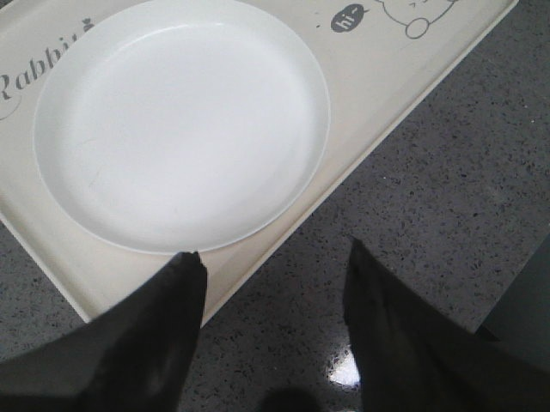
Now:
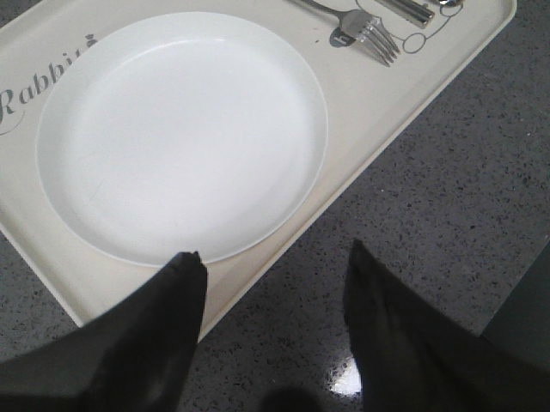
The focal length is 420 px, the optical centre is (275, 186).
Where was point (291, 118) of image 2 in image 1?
[292, 105]
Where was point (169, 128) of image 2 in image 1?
[169, 114]
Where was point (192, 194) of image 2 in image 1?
[192, 181]
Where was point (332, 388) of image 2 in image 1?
[333, 375]
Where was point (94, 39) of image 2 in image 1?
[91, 24]
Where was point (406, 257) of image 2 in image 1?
[409, 244]
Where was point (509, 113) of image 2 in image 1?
[513, 100]
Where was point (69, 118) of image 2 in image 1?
[66, 103]
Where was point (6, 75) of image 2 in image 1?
[2, 61]
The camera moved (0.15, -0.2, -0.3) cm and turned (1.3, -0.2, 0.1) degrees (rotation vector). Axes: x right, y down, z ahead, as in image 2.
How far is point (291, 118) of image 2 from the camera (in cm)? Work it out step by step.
Same point in image 1: (292, 105)
Lens distortion: small
Corrected for the turn = (292, 105) rotated by (-1.3, 0.2, -0.1) degrees = (293, 115)
Shift in y = 115 - 118 = -3 px, too small to triangulate
Estimated depth ≈ 28.6 cm
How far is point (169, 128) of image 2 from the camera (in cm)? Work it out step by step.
Same point in image 1: (169, 114)
Lens distortion: small
Corrected for the turn = (169, 114) rotated by (-1.3, 0.2, -0.1) degrees = (171, 124)
Shift in y = 124 - 128 = -4 px, too small to triangulate
Estimated depth ≈ 28.7 cm
